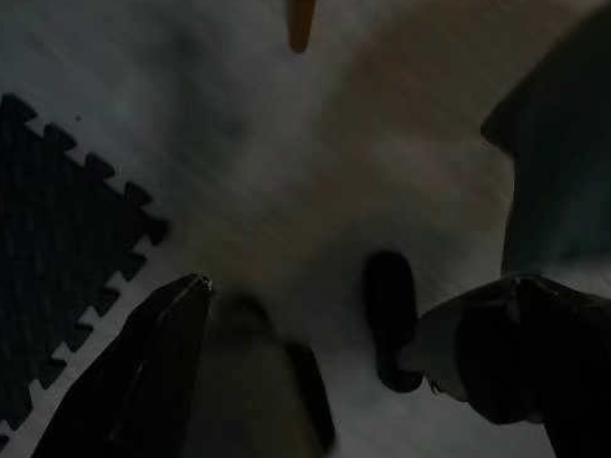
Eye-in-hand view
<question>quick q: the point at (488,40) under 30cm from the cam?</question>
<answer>no</answer>
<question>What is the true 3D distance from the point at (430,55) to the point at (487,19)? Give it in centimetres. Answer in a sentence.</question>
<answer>The 3D distance between the point at (430,55) and the point at (487,19) comes to 9.4cm.</answer>
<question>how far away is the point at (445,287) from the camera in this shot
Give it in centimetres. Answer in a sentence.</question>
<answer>Judging by eye, the point at (445,287) is 66.2cm from the camera.</answer>
